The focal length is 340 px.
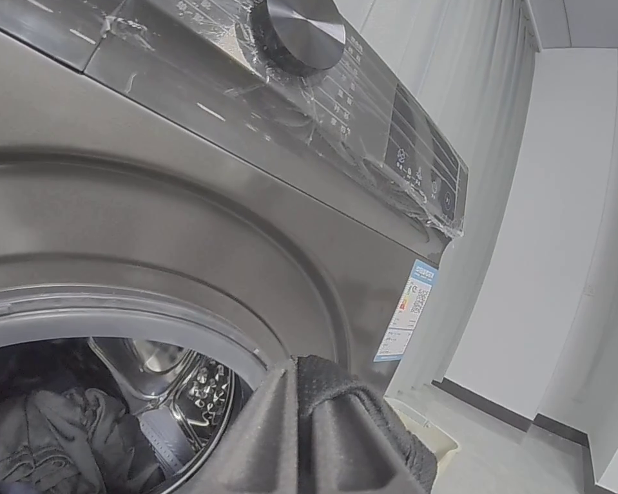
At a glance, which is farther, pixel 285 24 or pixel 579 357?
pixel 579 357

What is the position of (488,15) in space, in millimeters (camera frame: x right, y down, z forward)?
(1044, -1261, 1469)

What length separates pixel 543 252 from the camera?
6.851ft

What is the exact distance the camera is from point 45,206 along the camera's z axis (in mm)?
120

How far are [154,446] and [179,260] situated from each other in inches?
15.32

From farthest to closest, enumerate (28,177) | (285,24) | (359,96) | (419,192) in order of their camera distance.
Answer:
1. (419,192)
2. (359,96)
3. (285,24)
4. (28,177)

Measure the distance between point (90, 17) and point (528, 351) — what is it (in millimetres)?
2619

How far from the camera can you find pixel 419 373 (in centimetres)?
198.8

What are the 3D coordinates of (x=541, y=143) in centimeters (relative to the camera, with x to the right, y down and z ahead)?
(181.8, -73.5, 220.0)

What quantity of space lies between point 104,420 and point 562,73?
11.050ft

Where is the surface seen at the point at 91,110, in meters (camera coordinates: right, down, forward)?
(-0.089, -0.053, 0.112)

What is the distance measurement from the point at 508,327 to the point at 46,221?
8.477ft

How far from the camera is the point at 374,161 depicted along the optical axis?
0.735 ft

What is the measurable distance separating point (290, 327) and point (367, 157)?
133mm

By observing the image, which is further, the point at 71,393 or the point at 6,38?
the point at 71,393

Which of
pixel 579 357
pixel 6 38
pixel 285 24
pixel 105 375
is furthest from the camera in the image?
pixel 579 357

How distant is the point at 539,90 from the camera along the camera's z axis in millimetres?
2252

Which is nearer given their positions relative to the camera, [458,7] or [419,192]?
[419,192]

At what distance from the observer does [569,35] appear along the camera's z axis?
6.569ft

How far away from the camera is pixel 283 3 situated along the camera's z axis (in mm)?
137

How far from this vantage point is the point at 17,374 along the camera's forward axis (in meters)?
0.337

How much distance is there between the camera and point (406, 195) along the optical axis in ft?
0.872

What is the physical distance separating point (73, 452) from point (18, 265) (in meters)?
0.300
